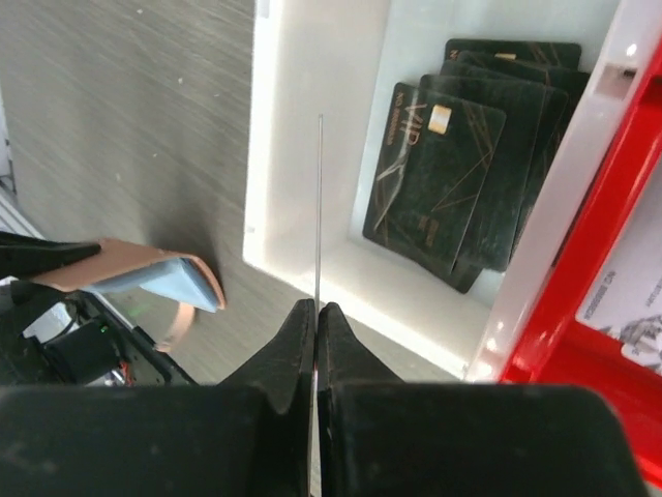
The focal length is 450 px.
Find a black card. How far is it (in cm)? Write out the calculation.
Pixel: (544, 52)
Endpoints: (446, 46), (580, 56)
Apparent size = sqrt((580 - 446)**2 + (56 - 46)**2) = 134 px
Actual size ~ 5.2 cm
Distance from the camera = focal length * actual size / apparent size = 450 * 5.2 / 134 = 17.5 cm
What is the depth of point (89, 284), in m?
0.28
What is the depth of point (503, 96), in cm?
18.4
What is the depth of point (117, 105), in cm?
36.2
